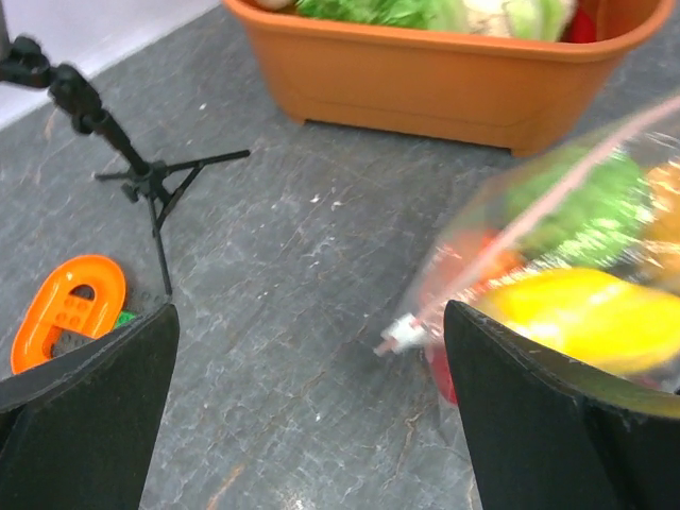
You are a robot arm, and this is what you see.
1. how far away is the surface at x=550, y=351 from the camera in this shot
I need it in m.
0.106
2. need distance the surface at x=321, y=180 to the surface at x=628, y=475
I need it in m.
0.467
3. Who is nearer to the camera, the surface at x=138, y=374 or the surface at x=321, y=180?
surface at x=138, y=374
